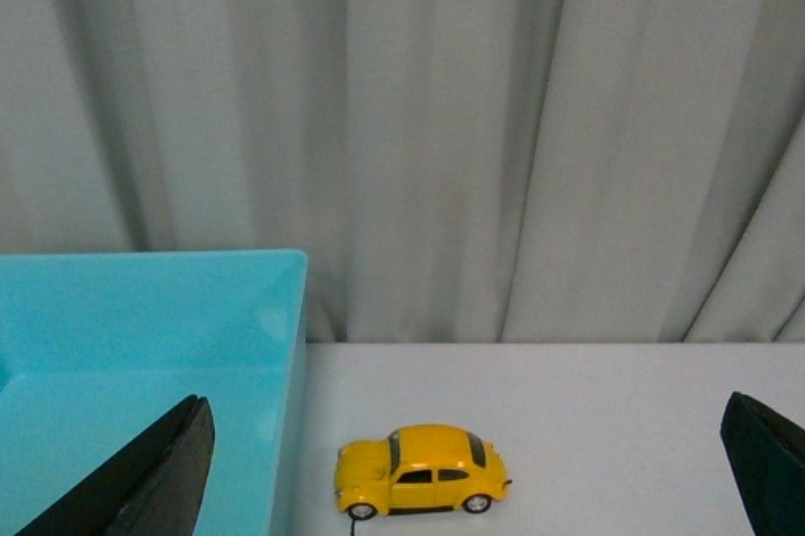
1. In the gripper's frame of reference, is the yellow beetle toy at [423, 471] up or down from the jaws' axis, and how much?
It's 22.1 centimeters down in the gripper's frame.
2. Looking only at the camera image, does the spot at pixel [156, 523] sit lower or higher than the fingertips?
The spot at pixel [156, 523] is lower in the camera image.
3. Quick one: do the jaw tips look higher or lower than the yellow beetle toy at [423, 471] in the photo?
The jaw tips are higher in the photo.
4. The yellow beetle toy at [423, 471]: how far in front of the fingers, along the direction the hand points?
That'd be 18.5 centimeters.
